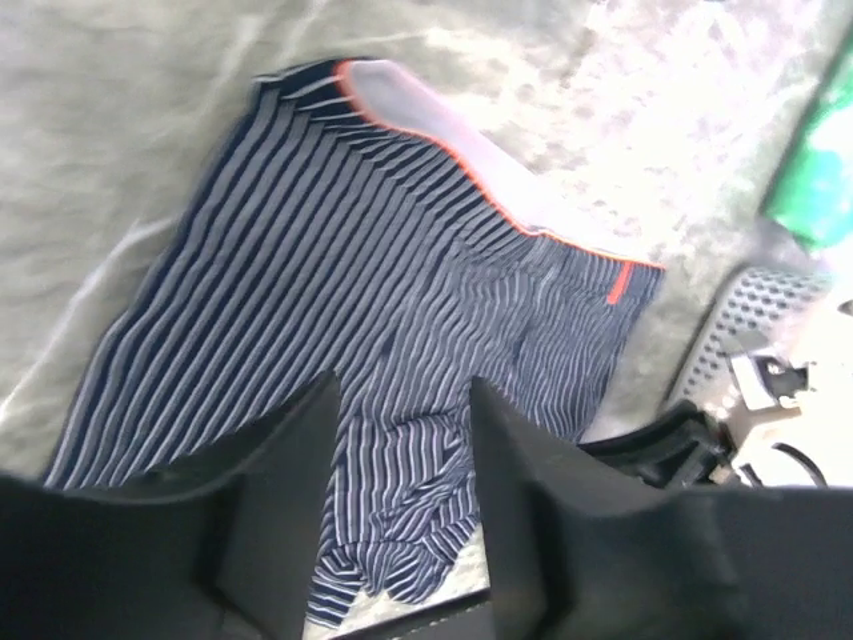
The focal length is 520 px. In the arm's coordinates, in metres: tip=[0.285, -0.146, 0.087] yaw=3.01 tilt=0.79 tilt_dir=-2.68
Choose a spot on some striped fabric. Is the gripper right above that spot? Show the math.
Striped fabric: at (339, 246)
Going straight down, the gripper lands at: (284, 297)
Gap right in the picture ≈ 0.025 m
Gap up in the picture ≈ 0.016 m
Picture right, in the arm's axes = (cos(yaw), sin(yaw)) = (cos(3.01), sin(3.01)) = (-0.991, 0.131)
Picture up, in the arm's axes = (-sin(yaw), cos(yaw)) = (-0.131, -0.991)
Move = gap right × picture right + gap up × picture up = 0.025 × (-0.991, 0.131) + 0.016 × (-0.131, -0.991) = (-0.027, -0.013) m
Goal = tip + move = (0.285, -0.146) + (-0.027, -0.013) = (0.258, -0.159) m
Length of the move = √((-0.027)² + (-0.013)²) = 0.030 m
Lined up (within 0.02 m)? 0.030 ≥ 0.02, so no
